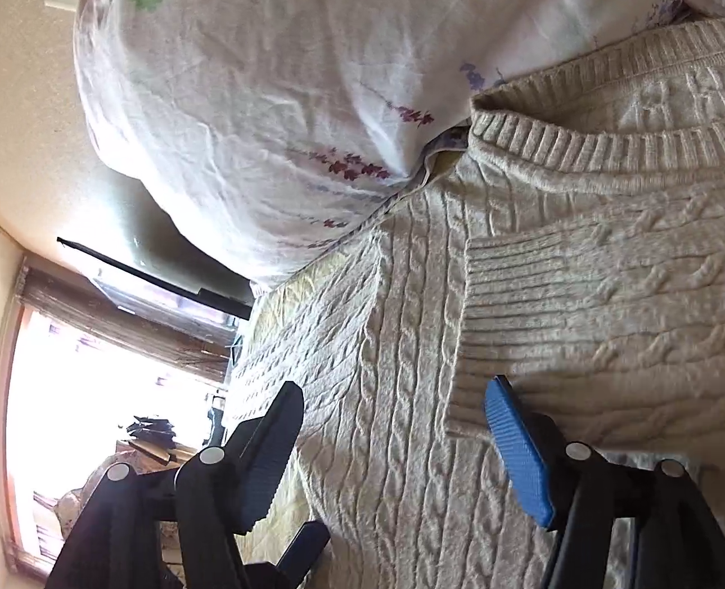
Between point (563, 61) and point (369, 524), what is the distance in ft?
0.762

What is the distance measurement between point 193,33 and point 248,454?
6.52 inches

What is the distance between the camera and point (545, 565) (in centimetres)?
7.4

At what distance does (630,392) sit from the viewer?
7.4 centimetres

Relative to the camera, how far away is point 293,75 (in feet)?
0.423

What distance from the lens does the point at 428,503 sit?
125 millimetres

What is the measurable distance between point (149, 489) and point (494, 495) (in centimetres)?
11.1

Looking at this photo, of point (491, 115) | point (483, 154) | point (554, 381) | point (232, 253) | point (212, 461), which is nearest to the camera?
point (212, 461)

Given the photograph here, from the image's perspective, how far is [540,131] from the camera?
0.130 meters

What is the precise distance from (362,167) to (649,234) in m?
0.153

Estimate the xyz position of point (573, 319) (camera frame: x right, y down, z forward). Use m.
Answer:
(0.071, 0.009, 0.101)

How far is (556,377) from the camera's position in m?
0.098

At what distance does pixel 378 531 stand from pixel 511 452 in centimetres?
9.6

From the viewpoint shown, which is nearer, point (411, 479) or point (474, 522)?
point (474, 522)

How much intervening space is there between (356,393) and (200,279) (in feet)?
2.742

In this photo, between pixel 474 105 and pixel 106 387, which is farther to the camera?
pixel 106 387

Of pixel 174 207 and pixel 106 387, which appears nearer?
pixel 174 207

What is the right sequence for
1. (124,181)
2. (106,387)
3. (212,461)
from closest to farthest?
1. (212,461)
2. (124,181)
3. (106,387)

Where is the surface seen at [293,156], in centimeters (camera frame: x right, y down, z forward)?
(-3.9, -7.6, 17.9)

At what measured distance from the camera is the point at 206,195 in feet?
0.739

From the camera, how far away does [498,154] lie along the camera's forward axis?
0.150 meters

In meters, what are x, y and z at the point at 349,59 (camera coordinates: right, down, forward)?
(-0.008, -0.098, 0.121)

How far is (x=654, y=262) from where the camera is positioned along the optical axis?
0.081 m
